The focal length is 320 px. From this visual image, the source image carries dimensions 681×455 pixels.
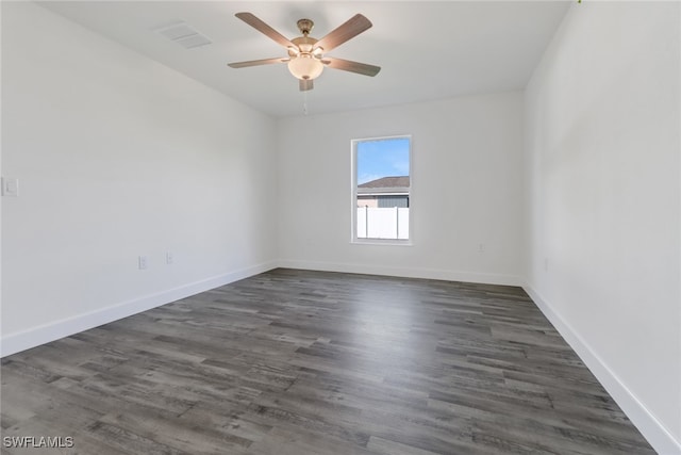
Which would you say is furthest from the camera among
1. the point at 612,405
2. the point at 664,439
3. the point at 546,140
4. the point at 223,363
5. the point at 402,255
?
the point at 402,255

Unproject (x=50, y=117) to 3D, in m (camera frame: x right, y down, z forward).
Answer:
(-2.22, -0.84, 2.42)

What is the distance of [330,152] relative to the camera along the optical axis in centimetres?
507

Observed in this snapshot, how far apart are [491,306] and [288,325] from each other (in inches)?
81.3

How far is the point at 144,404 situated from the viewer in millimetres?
1644

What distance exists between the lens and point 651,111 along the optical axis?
1360 mm

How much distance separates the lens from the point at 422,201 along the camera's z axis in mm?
4566

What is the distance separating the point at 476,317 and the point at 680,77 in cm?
224

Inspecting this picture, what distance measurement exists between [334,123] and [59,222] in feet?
12.0

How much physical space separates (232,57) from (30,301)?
2636 millimetres

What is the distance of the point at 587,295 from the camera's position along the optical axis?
205 centimetres

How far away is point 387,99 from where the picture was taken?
437cm

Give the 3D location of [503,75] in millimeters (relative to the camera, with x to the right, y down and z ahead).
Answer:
(1833, -1707, 3549)

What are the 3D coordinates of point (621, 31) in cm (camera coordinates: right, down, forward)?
(143, -100, 161)

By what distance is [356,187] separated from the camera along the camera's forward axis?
5.07 metres

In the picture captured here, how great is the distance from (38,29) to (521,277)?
210 inches

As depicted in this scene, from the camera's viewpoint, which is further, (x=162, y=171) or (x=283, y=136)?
(x=283, y=136)

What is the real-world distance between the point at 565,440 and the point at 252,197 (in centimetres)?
441

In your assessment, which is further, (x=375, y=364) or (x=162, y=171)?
(x=162, y=171)

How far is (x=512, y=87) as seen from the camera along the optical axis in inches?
155

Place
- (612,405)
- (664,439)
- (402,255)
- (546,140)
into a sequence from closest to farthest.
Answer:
1. (664,439)
2. (612,405)
3. (546,140)
4. (402,255)

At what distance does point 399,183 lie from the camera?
4.80 meters
